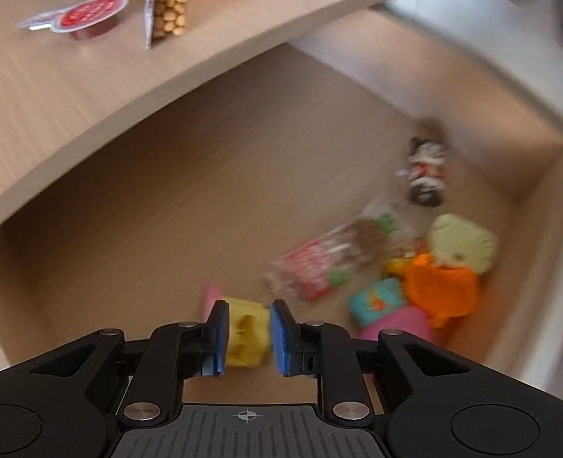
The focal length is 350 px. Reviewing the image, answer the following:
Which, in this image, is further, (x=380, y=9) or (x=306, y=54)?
(x=306, y=54)

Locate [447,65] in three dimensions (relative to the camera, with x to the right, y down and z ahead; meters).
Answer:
(0.174, -0.164, 0.304)

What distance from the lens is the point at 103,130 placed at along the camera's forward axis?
7.46 inches

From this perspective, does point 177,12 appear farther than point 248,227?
No

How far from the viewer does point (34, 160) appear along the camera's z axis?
0.565 ft

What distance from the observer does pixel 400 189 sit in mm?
317

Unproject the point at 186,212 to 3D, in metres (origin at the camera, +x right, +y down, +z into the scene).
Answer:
(-0.080, -0.014, 0.288)

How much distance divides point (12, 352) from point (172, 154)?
0.23m

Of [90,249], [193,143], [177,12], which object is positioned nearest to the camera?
[177,12]

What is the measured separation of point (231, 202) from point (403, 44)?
0.25 metres

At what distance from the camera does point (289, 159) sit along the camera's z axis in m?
0.33

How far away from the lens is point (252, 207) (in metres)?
0.29

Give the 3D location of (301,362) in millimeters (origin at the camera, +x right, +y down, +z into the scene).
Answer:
(7, 40, 101)

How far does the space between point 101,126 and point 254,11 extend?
16.4cm

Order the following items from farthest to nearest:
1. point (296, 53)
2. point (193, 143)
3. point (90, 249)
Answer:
point (296, 53)
point (193, 143)
point (90, 249)

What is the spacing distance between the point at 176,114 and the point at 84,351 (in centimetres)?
31.4

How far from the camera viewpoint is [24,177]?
0.545 ft

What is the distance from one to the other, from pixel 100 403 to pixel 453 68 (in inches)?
14.95

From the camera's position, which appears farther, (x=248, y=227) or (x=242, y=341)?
(x=248, y=227)

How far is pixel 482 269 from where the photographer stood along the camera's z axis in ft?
0.84

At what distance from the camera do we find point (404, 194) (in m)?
0.32

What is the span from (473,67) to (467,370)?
324 millimetres

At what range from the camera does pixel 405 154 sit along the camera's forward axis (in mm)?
342
